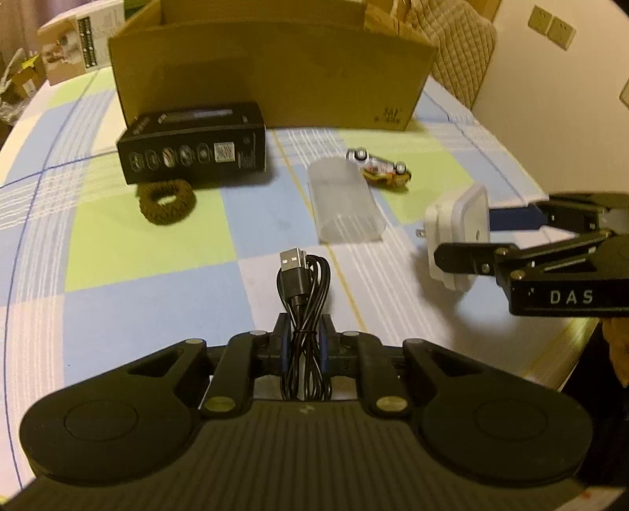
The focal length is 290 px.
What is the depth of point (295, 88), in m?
0.267
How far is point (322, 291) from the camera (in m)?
0.160
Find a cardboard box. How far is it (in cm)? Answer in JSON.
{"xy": [315, 63], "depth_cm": 24.4}
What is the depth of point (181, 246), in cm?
21.2
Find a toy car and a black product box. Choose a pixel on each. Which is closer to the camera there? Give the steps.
Toy car: pixel (376, 169), depth ≈ 26.2 cm
Black product box: pixel (208, 142), depth ≈ 21.6 cm
Compare the depths: 21.6 < 26.2
Closer to the camera: black product box
